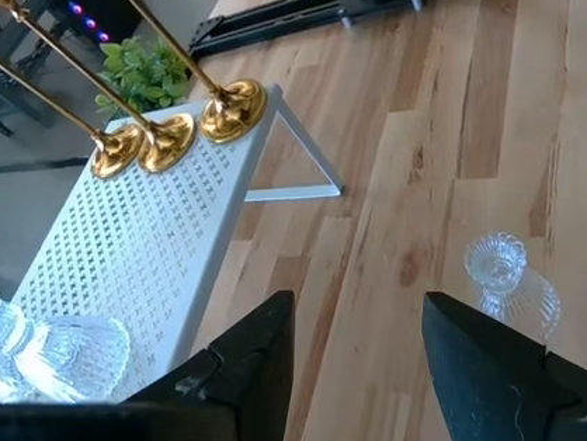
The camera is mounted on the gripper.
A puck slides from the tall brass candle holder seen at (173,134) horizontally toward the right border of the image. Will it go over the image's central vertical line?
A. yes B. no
A
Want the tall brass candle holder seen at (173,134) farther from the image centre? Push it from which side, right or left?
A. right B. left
A
